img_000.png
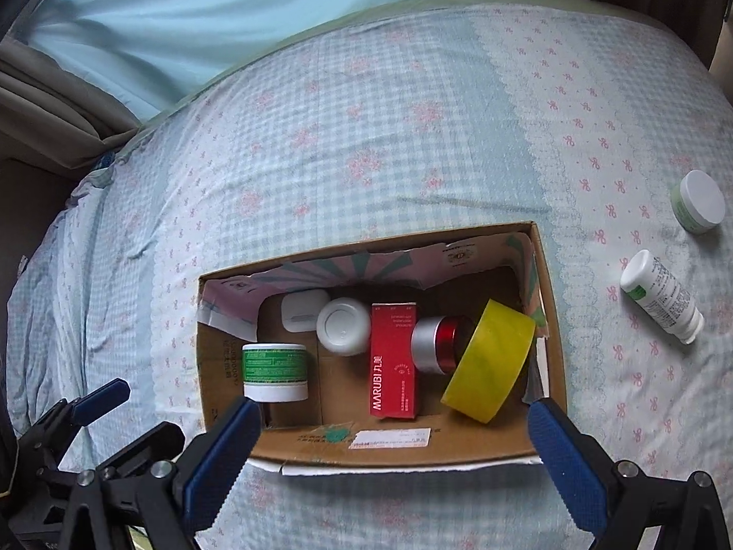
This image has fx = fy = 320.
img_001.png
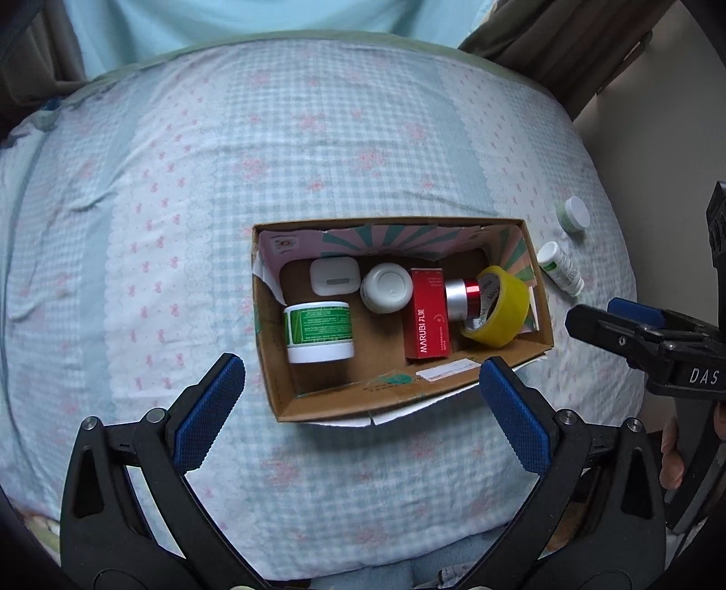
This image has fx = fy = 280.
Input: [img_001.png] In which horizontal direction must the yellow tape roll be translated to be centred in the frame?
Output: left
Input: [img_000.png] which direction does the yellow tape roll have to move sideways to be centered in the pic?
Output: left
